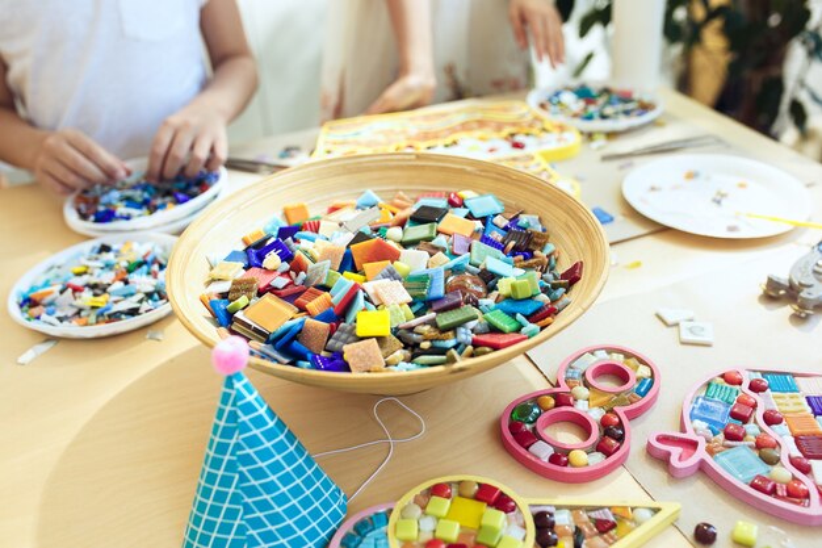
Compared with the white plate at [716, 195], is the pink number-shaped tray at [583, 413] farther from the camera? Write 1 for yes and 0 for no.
0
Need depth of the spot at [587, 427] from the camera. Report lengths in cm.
64.1
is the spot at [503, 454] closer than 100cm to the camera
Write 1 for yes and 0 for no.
1
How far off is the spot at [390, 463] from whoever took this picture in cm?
63.0
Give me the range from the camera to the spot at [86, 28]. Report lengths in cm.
100.8
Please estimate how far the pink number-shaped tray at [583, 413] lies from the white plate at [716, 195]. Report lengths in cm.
30.9
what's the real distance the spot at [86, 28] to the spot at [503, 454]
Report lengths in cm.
63.5
